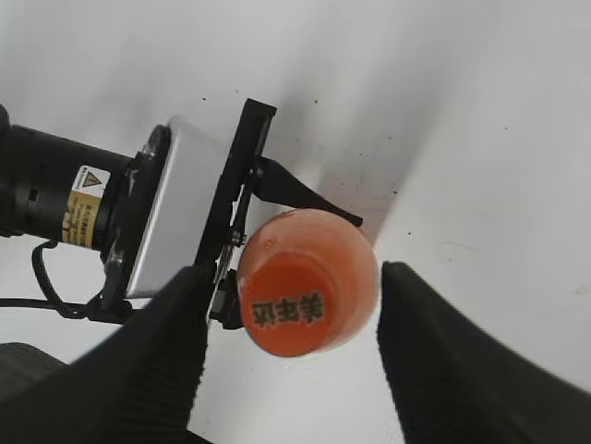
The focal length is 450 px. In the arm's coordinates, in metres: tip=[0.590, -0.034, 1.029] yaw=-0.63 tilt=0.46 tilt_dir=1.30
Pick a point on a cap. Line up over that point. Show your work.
Cap: at (286, 314)
Where the gripper would land: (298, 293)
Error right in the image ≈ -0.004 m
Error up in the image ≈ -0.006 m
Image right, in the arm's axes = (cos(yaw), sin(yaw)) = (cos(-0.63), sin(-0.63)) = (0.808, -0.589)
Image up, in the arm's axes = (-sin(yaw), cos(yaw)) = (0.589, 0.808)
Move = error right × image right + error up × image up = -0.004 × (0.808, -0.589) + (-0.006) × (0.589, 0.808) = (-0.007, -0.002) m
Target = tip + move = (0.590, -0.034) + (-0.007, -0.002) = (0.583, -0.036) m
Length of the move = √((-0.007)² + (-0.002)²) = 0.007 m
Lined up to begin with (within 0.02 m)? 0.007 < 0.02, so yes
